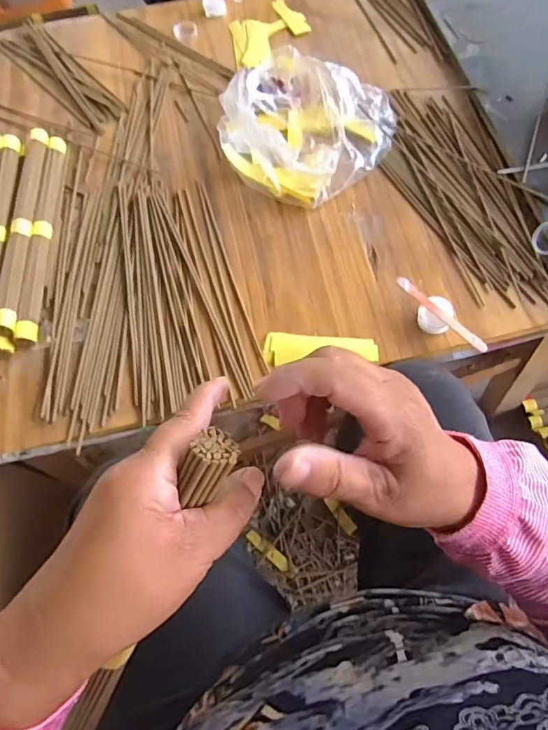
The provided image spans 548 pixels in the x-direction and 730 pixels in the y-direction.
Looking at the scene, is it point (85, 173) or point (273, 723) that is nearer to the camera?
point (273, 723)

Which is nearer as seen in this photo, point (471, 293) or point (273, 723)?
point (273, 723)

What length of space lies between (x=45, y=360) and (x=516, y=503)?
50.0 cm

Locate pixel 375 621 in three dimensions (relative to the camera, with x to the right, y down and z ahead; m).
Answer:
(0.076, 0.184, 0.346)

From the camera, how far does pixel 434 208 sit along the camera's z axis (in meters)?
0.573

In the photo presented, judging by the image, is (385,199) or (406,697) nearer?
(406,697)

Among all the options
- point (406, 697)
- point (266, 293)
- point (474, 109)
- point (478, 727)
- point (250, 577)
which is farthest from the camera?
point (474, 109)

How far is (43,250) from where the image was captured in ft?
2.033

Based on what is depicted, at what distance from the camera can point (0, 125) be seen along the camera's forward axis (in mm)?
757

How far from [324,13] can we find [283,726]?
37.16 inches

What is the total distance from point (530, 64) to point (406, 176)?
265 millimetres

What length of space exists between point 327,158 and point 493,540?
0.500 m

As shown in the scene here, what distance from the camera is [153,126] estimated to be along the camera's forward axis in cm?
71.3

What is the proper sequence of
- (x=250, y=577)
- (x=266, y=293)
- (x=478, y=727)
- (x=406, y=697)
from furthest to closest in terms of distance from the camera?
(x=266, y=293) → (x=250, y=577) → (x=406, y=697) → (x=478, y=727)

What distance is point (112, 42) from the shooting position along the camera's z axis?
816 mm

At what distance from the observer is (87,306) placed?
1.924ft

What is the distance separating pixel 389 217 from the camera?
0.582m

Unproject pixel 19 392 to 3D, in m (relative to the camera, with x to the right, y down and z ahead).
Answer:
(-0.263, 0.027, 0.556)

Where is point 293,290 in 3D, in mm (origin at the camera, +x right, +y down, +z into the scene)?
(27, -90, 562)

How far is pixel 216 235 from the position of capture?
61.1 cm

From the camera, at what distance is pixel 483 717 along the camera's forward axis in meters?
0.217

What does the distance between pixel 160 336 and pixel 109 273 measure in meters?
0.114

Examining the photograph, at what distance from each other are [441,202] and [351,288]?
0.557ft
